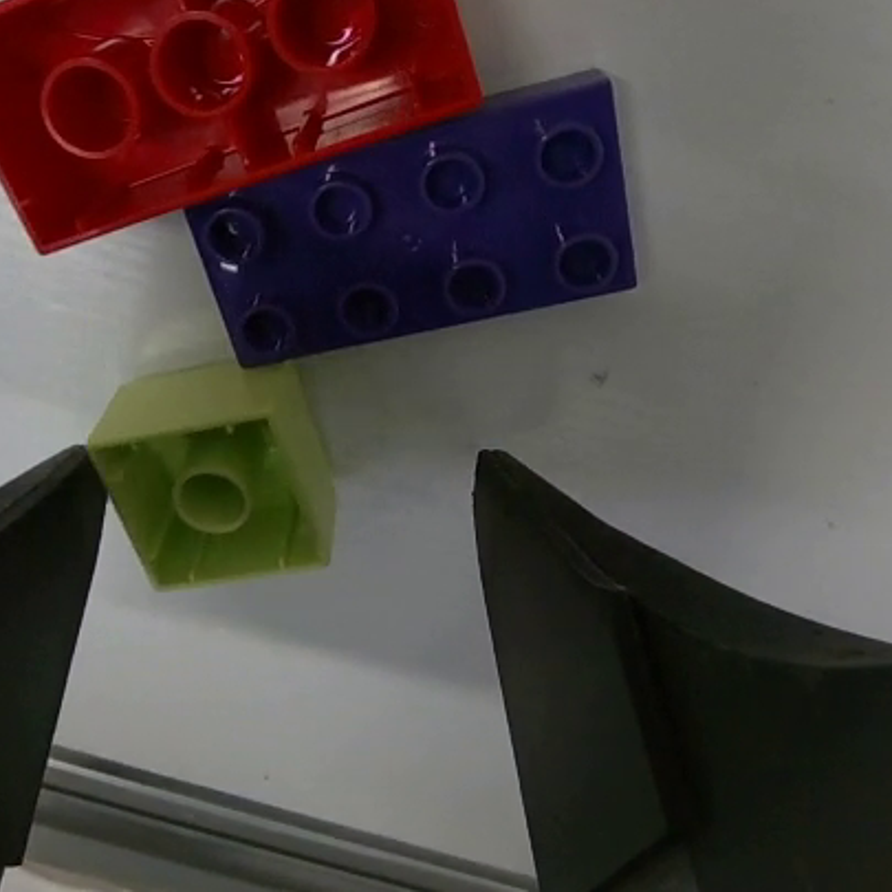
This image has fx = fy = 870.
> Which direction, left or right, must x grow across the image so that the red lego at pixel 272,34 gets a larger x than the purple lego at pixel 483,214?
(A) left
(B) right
A
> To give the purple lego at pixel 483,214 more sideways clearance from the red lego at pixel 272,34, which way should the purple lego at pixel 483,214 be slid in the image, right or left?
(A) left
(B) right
B
